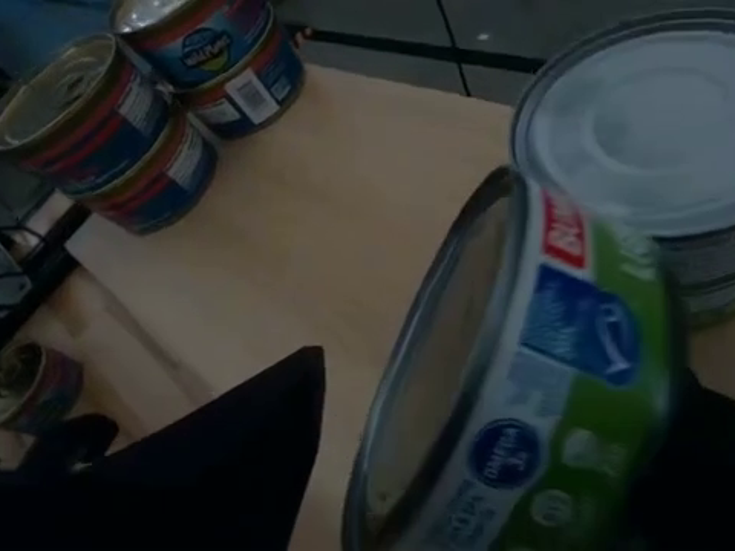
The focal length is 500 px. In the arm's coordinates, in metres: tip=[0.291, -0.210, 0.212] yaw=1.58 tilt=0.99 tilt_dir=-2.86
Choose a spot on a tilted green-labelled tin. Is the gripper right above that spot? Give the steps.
Tilted green-labelled tin: pixel (564, 368)
Where the gripper would land: (530, 444)
Offset right in the picture ~ 0.024 m
Offset up in the picture ~ -0.016 m (as if seen from straight overhead; perspective puts the point's pixel above the landing spot)
Picture right, in the arm's axes = (cos(yaw), sin(yaw)) = (cos(1.58), sin(1.58)) = (-0.009, 1.000)
Picture up, in the arm's axes = (-sin(yaw), cos(yaw)) = (-1.000, -0.009)
Move = offset right * picture right + offset up * picture up = 0.024 * (-0.009, 1.000) + (-0.016) * (-1.000, -0.009) = (0.016, 0.024) m
New position = tip + move = (0.291, -0.210) + (0.016, 0.024) = (0.307, -0.186) m
Length of the move = sqrt(0.016**2 + 0.024**2) = 0.029 m
Lined up (within 0.02 m)? 0.029 >= 0.02, so no
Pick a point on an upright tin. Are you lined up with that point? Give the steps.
Upright tin: pixel (702, 138)
Where the gripper would land: (530, 444)
Offset right in the picture ~ 0.067 m
Offset up in the picture ~ 0.060 m
Picture right, in the arm's axes = (cos(yaw), sin(yaw)) = (cos(1.58), sin(1.58)) = (-0.009, 1.000)
Picture up, in the arm's axes = (-sin(yaw), cos(yaw)) = (-1.000, -0.009)
Move = offset right * picture right + offset up * picture up = 0.067 * (-0.009, 1.000) + 0.060 * (-1.000, -0.009) = (-0.061, 0.066) m
New position = tip + move = (0.291, -0.210) + (-0.061, 0.066) = (0.230, -0.144) m
Length of the move = sqrt((-0.061)**2 + 0.066**2) = 0.090 m
Lined up (within 0.02 m)? 0.090 >= 0.02, so no
